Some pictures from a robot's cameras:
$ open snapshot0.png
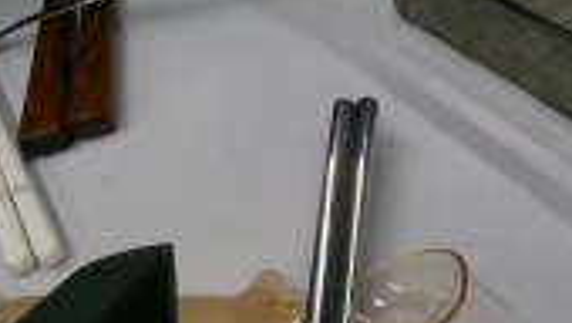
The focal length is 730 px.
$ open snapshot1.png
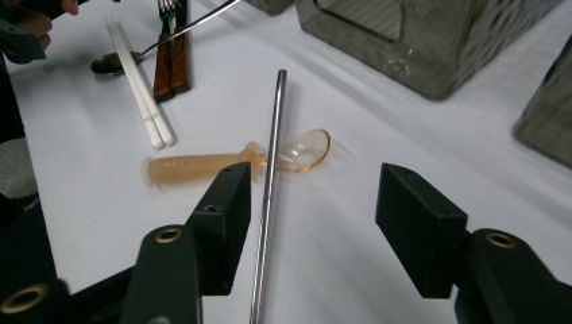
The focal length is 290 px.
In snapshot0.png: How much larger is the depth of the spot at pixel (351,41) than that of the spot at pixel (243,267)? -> That's about 68 mm.
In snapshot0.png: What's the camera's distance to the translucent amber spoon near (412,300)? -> Maybe 190 mm.
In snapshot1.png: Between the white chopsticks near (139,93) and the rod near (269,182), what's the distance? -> Around 169 mm.
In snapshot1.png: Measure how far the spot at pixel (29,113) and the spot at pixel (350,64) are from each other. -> They're about 327 mm apart.
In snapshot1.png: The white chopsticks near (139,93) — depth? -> That's 269 mm.
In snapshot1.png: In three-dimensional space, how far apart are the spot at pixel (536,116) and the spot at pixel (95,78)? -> It's about 374 mm.
